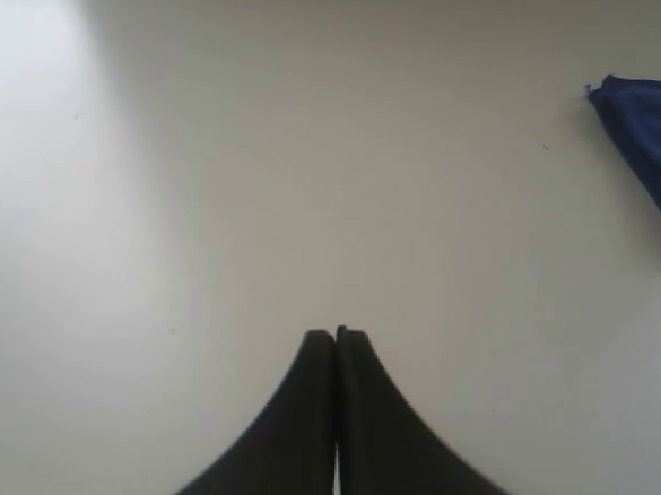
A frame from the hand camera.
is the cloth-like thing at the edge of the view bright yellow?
no, it's dark blue.

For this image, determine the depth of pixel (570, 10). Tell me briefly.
About 58 centimeters.

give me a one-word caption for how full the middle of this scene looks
empty

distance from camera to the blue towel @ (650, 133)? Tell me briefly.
Roughly 37 centimeters from the viewpoint.

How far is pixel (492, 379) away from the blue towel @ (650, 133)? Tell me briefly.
Just about 23 centimeters.

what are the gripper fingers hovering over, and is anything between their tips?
a pale flat surface, nothing between the tips

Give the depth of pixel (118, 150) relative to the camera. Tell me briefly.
Roughly 40 centimeters from the viewpoint.

